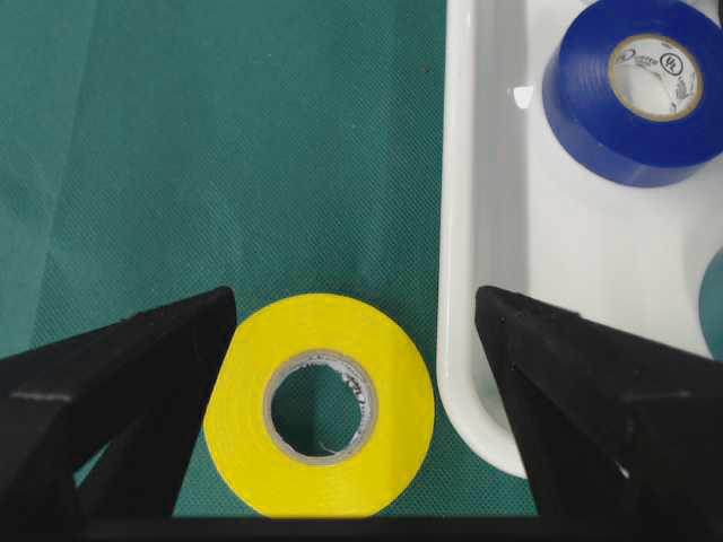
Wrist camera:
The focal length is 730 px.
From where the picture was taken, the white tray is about 274 mm away.
